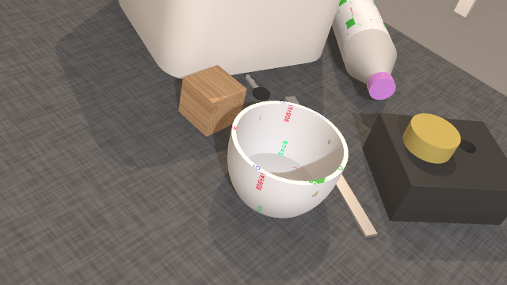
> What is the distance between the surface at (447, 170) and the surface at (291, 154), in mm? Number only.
146
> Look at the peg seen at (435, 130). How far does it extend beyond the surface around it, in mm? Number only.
19
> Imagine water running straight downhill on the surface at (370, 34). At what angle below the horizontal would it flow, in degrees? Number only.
18
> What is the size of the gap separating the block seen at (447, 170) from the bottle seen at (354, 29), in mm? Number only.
64
